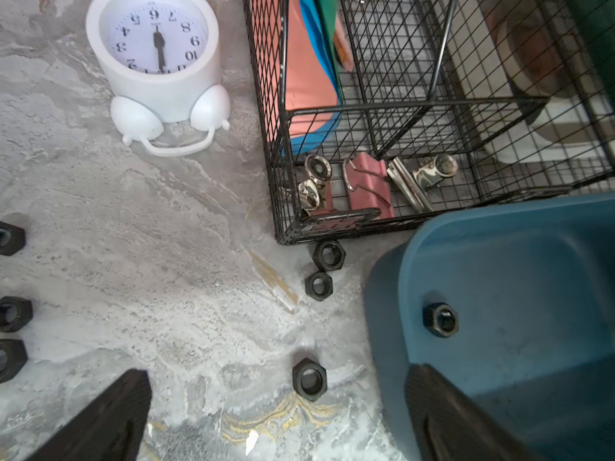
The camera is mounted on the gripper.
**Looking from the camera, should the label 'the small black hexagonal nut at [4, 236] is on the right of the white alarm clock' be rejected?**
yes

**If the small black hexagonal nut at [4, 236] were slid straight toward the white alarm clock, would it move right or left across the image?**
right

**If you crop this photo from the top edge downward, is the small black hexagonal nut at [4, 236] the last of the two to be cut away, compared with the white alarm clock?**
yes

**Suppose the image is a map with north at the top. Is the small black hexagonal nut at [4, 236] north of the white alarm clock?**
no

